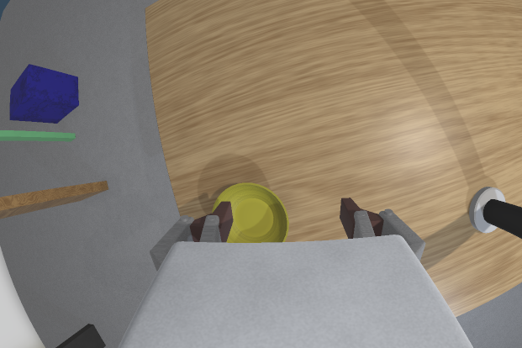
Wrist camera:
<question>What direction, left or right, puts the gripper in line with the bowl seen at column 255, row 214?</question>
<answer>left</answer>
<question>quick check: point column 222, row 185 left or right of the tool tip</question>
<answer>left</answer>
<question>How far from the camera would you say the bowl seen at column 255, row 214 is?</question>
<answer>42.2 centimetres</answer>
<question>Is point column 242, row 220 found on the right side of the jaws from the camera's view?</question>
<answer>no</answer>
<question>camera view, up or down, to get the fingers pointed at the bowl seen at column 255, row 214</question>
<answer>down</answer>
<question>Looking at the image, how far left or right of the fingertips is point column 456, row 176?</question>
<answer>right: 31.5 centimetres</answer>
